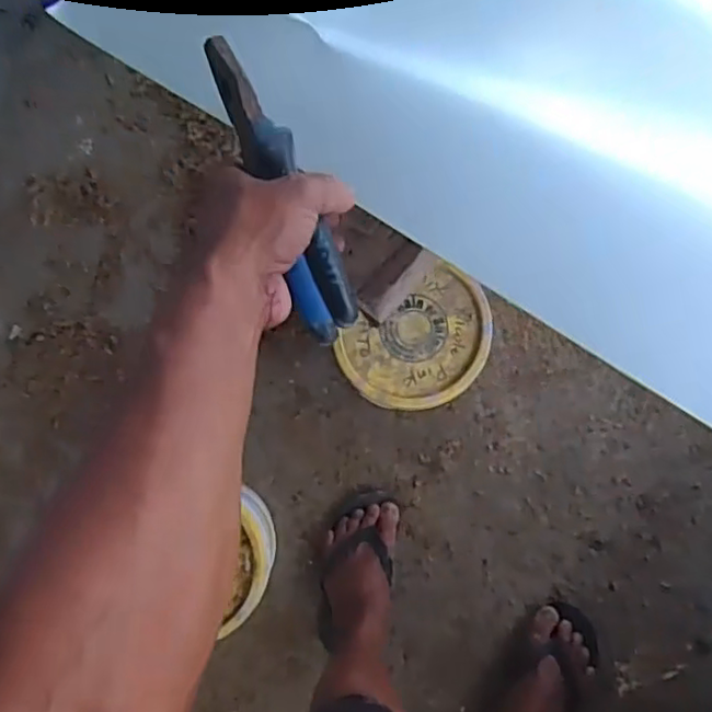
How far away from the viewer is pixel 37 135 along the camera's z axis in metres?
1.09

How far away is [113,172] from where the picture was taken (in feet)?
3.58

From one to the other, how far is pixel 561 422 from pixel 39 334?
0.81 meters

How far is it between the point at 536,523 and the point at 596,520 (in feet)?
0.30

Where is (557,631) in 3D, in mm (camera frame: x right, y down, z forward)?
(291, 399, 1029)

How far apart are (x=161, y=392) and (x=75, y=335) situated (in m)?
0.86

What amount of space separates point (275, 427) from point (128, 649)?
0.83 m

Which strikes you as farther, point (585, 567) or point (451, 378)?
point (585, 567)

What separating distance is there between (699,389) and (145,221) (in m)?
0.88

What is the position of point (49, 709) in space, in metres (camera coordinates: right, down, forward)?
(-0.102, 0.117, 0.236)

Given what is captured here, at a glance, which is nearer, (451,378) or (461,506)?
(451,378)

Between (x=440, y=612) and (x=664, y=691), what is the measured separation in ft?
1.14

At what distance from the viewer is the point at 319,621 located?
1.06m

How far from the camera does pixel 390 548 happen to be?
1037 mm

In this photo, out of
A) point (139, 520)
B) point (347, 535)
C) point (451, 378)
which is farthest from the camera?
point (347, 535)

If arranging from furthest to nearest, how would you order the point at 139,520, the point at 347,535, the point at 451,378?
the point at 347,535
the point at 451,378
the point at 139,520

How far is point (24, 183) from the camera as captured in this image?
109.8 centimetres

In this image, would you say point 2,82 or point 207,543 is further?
point 2,82

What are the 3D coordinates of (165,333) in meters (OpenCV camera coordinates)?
(-0.089, -0.011, 0.334)

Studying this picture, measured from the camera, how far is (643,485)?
1.07 metres

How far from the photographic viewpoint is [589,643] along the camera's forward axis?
3.372 ft

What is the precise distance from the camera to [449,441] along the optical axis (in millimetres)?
1074

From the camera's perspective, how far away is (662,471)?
1070 millimetres
